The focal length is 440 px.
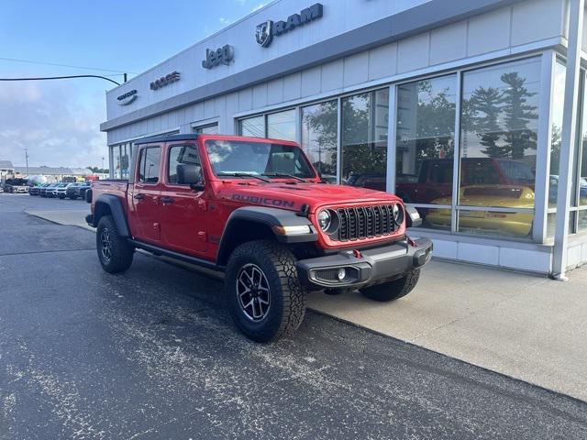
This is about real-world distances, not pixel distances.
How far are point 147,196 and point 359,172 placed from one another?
4928mm

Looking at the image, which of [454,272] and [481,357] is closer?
[481,357]

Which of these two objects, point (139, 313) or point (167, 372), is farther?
point (139, 313)

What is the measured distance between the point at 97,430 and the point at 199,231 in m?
2.44

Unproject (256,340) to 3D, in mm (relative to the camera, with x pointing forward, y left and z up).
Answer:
(3934, 335, -1086)

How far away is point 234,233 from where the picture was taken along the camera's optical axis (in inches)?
169

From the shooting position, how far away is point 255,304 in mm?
3998

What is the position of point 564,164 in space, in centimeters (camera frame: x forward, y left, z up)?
(595, -369, 76)

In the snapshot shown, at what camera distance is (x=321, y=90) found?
9.81 metres

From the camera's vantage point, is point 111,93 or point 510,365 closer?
point 510,365

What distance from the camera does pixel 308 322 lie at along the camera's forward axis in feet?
14.9

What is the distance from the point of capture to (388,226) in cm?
436

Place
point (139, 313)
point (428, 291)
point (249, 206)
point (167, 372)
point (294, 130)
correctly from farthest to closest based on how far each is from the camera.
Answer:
point (294, 130)
point (428, 291)
point (139, 313)
point (249, 206)
point (167, 372)

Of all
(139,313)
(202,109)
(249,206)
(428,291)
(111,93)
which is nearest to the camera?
(249,206)

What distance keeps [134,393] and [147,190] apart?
3.20m

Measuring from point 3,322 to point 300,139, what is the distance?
754 cm

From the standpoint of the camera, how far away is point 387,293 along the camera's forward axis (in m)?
5.06

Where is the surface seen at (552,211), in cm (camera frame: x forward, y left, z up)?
(665, -394, 13)

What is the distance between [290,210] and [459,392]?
6.33 feet

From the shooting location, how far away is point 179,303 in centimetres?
520

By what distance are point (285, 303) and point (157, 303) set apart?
2.22 metres

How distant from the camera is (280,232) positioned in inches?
141

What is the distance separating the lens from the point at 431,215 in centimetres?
793
